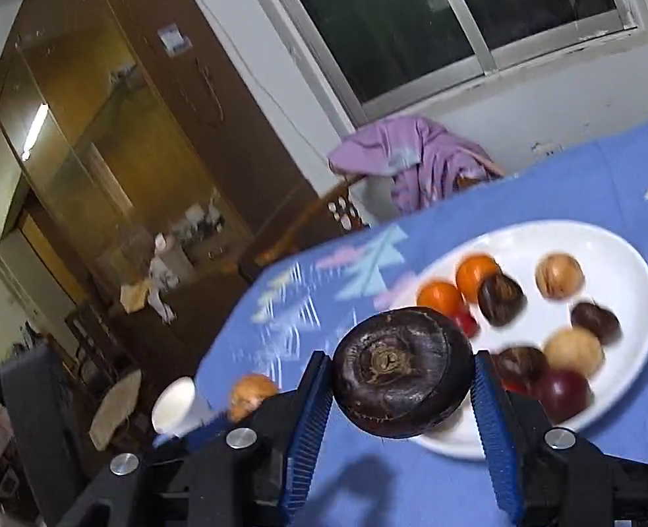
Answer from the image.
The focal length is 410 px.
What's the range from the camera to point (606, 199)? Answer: 37.8 centimeters
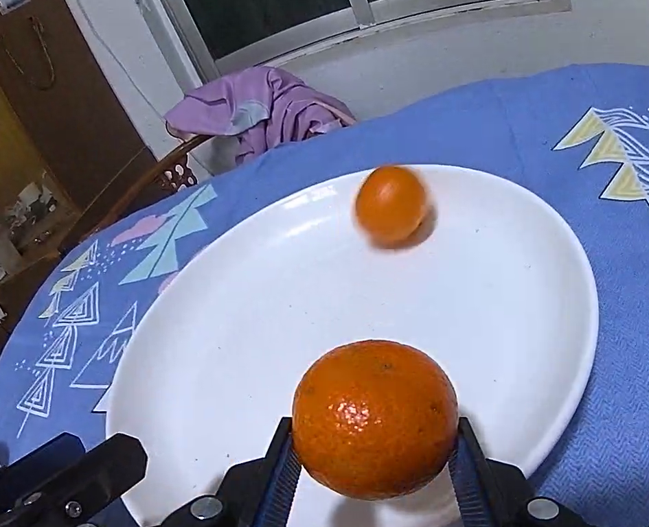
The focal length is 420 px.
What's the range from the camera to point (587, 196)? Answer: 23.2 centimeters
